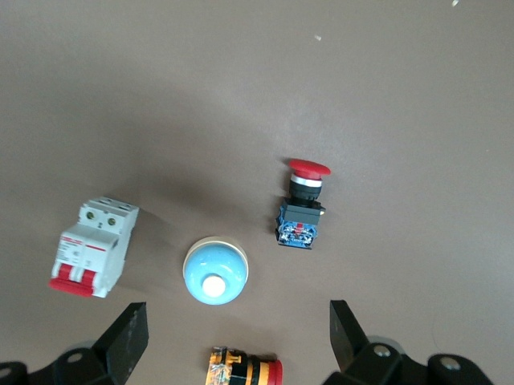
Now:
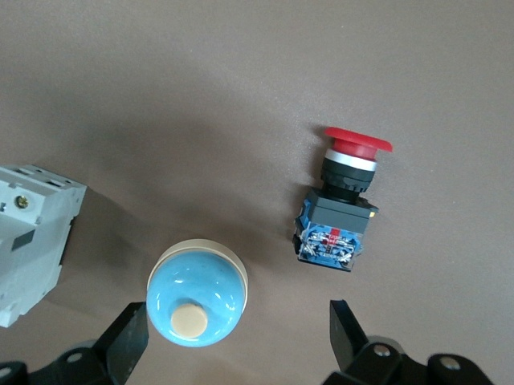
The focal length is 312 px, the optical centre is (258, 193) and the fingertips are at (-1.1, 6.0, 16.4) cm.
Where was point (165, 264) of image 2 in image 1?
[194, 253]
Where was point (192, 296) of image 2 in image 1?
[214, 271]
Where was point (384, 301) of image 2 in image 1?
[337, 267]
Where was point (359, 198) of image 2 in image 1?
[314, 202]
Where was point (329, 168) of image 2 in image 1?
[293, 187]
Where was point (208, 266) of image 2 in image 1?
[222, 252]
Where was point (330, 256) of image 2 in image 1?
[298, 240]
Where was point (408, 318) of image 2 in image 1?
[355, 278]
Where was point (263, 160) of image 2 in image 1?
[252, 182]
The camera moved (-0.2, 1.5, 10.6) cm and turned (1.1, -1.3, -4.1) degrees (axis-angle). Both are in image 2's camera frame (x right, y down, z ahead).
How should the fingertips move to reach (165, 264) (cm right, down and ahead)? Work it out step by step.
Match in image 1: (194, 253)
Lens distortion: small
Corrected for the turn = (194, 253) rotated by (-1.1, 1.3, 4.1) degrees = (197, 254)
Shift in x = 197 - 165 = 32 px
Pixels from centre = 197 - 258 = -61 px
Depth = (focal length * move right - pixels from centre * move ahead) / shift = (312 * (-0.2) - (-61) * 10.6) / 32 = (-62.4 - (-646.6)) / 32 = 584.2 / 32 = 18.3 cm
Right of the camera = (x - centre x) * depth / focal length = (165 - 258) * 18.3 / 312 = -5.5 cm
Down from the camera = (y - centre y) * depth / focal length = (264 - 193) * 18.3 / 312 = 4.2 cm
From the fingertips = (right, down, depth) - fingertips = (-5.5, 4.2, 18.3) - (-1.1, 6.0, 16.4) = (-4.4, -1.8, 1.9) cm
Would the fingertips close on that exact spot? no
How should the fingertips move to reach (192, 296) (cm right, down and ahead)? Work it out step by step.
Match in image 1: (214, 271)
Lens distortion: small
Corrected for the turn = (214, 271) rotated by (-1.1, 1.3, 4.1) degrees = (215, 274)
Shift in x = 215 - 192 = 23 px
Pixels from centre = 215 - 258 = -43 px
Depth = (focal length * move right - pixels from centre * move ahead) / shift = (312 * (-0.2) - (-43) * 10.6) / 23 = (-62.4 - (-455.8)) / 23 = 393.4 / 23 = 17.1 cm
Right of the camera = (x - centre x) * depth / focal length = (192 - 258) * 17.1 / 312 = -3.6 cm
Down from the camera = (y - centre y) * depth / focal length = (296 - 193) * 17.1 / 312 = 5.6 cm
From the fingertips = (right, down, depth) - fingertips = (-3.6, 5.6, 17.1) - (-1.1, 6.0, 16.4) = (-2.5, -0.4, 0.7) cm
Would the fingertips close on that exact spot? maybe
